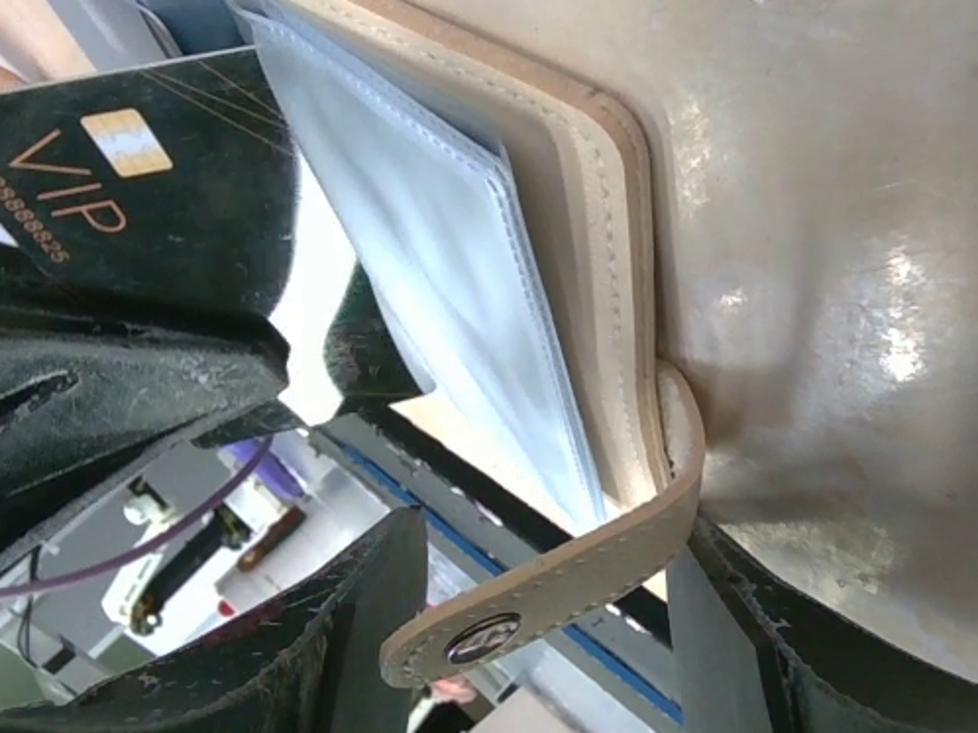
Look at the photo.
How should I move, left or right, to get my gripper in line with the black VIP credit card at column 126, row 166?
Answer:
To bring the tool in line with the black VIP credit card at column 126, row 166, nudge it left.
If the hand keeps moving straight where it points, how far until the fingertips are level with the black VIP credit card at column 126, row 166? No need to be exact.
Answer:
Along the tool axis, the black VIP credit card at column 126, row 166 sits beyond the tool tip by 3 cm.
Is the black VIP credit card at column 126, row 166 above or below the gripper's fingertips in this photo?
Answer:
The black VIP credit card at column 126, row 166 appears above the gripper's fingertips in the photo.
